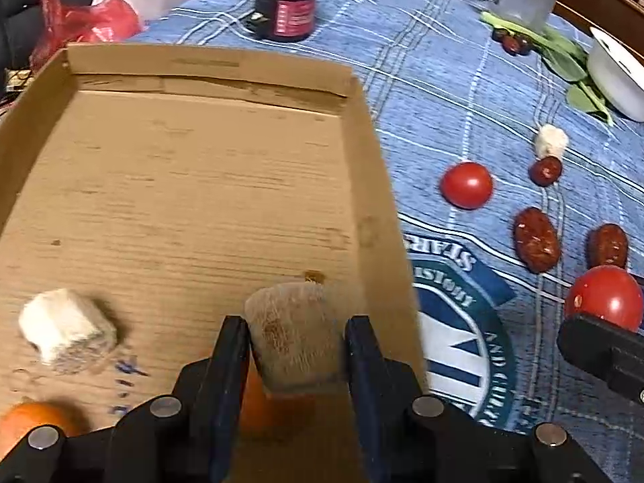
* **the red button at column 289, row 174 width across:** Red button not visible.
